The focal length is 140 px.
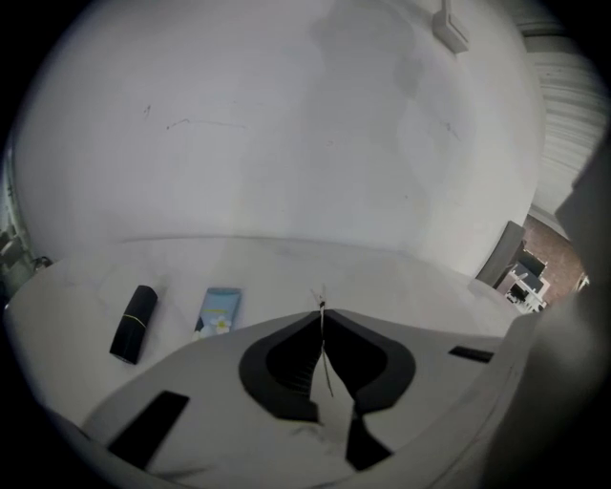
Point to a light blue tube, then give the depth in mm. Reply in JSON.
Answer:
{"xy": [219, 312], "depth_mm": 107}

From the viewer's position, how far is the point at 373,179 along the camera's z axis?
224mm

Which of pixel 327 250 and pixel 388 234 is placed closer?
pixel 327 250

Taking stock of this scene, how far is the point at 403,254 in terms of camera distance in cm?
31.4

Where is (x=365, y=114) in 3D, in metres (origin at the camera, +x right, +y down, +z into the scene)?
(0.080, -0.194, 0.170)

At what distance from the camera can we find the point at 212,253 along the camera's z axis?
0.18m

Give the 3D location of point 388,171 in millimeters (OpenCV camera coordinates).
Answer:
(132, -122, 221)

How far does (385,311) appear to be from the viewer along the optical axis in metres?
0.16

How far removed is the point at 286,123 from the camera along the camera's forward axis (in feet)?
0.54

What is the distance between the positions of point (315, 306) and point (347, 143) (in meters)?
0.23

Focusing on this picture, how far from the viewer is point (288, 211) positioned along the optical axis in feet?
0.74

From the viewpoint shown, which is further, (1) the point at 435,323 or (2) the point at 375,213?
(2) the point at 375,213

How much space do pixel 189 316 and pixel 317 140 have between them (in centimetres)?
26.0

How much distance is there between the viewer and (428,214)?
0.28 meters

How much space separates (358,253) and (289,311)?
0.17 meters

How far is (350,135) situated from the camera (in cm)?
18.5

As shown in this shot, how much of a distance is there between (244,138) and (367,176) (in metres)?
0.20

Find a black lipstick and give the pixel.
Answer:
(133,323)

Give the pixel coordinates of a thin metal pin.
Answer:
(323,327)
